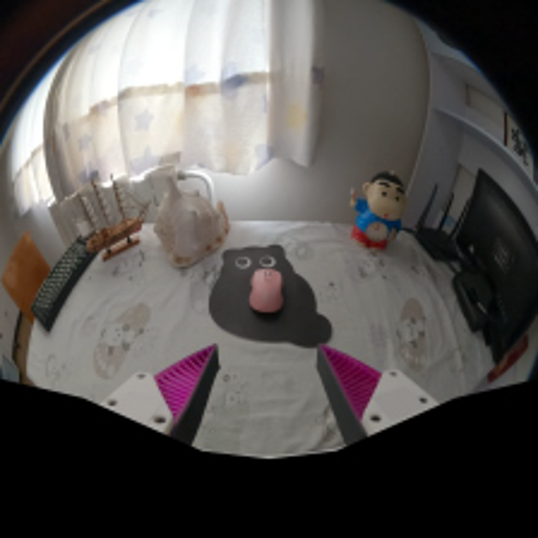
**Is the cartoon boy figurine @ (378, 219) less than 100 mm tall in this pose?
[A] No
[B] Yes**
[A]

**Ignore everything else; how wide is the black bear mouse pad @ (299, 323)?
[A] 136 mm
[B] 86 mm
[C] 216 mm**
[C]

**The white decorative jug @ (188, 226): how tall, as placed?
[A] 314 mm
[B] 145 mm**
[B]

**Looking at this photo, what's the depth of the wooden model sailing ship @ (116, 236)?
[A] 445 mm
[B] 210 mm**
[A]

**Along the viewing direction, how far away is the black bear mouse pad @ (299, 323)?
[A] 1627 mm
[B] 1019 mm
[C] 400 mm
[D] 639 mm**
[C]

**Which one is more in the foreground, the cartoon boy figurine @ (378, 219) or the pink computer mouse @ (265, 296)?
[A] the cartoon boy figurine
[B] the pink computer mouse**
[B]

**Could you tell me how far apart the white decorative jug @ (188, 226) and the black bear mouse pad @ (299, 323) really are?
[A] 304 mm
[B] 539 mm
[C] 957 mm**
[A]

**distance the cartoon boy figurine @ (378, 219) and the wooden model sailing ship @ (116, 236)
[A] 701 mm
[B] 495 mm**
[A]

